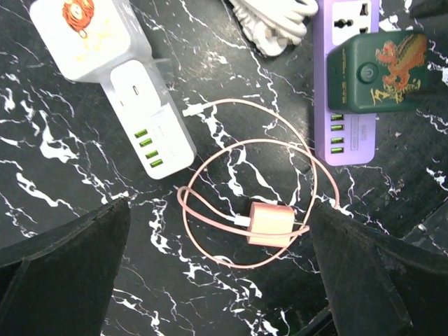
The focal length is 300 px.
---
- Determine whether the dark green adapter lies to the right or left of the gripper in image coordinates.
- Right.
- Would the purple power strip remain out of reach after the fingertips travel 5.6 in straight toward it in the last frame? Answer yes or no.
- Yes.
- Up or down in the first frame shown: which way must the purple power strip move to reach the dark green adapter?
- Up.
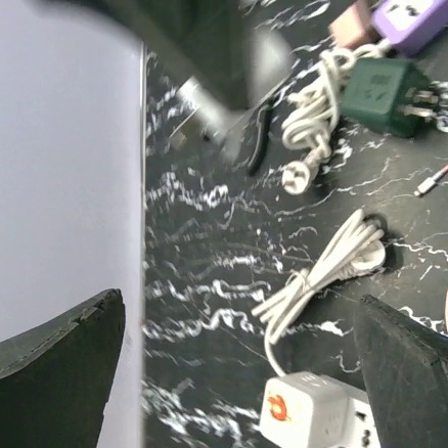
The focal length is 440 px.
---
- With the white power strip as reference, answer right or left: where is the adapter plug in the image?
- Right.
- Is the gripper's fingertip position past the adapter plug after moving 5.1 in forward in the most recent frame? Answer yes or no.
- No.
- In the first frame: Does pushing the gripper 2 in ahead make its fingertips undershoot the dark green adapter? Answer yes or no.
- Yes.
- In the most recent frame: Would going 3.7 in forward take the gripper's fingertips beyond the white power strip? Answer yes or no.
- Yes.
